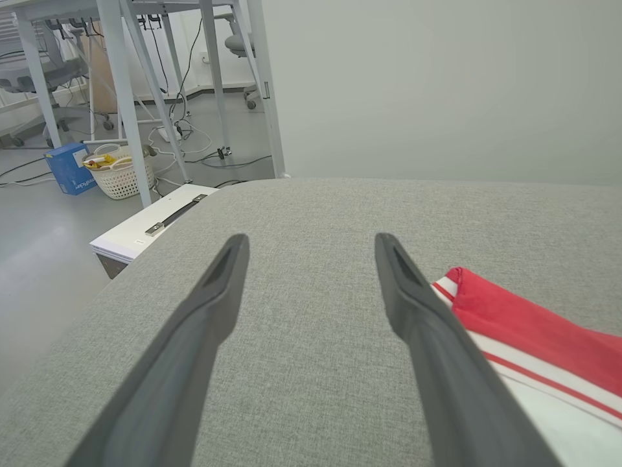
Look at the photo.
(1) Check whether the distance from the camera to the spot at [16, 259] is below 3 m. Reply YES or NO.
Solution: YES
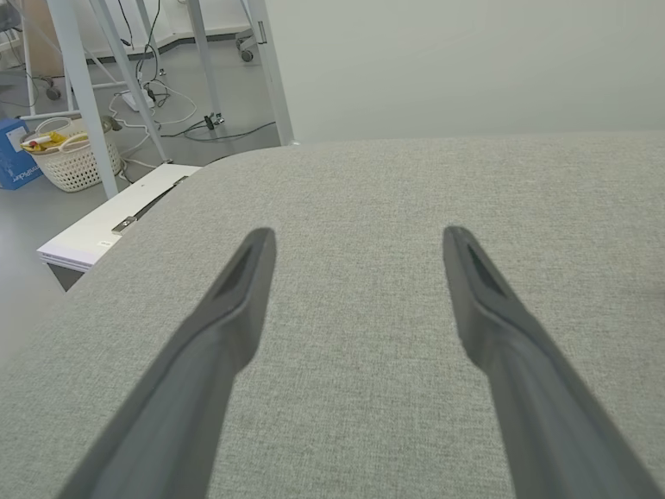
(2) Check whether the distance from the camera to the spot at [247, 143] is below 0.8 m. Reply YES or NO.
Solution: NO
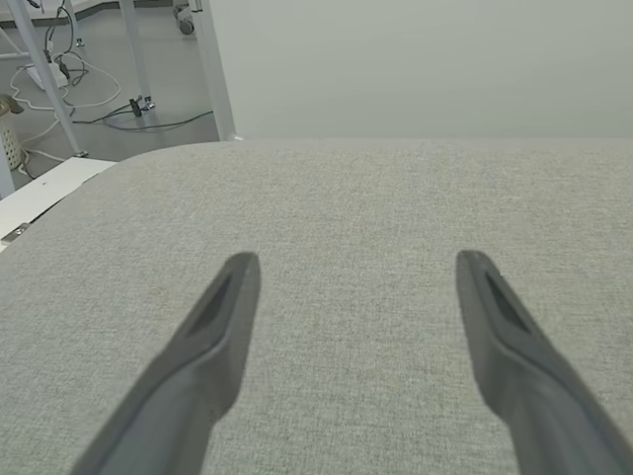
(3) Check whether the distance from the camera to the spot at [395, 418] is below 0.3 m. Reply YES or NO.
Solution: YES
